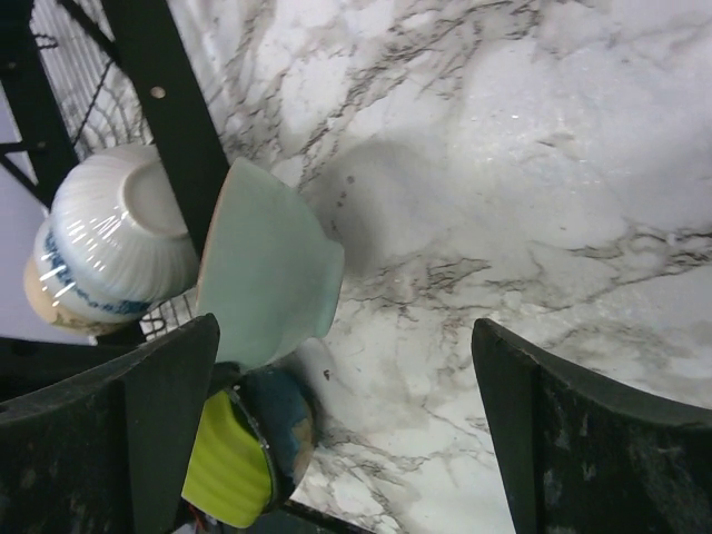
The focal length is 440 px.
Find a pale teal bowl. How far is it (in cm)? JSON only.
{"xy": [270, 269], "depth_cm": 19.4}
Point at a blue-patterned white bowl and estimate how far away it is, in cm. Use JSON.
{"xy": [68, 288], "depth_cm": 34.9}
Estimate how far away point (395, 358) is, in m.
0.288
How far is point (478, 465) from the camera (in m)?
0.265
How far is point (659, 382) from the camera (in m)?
0.186
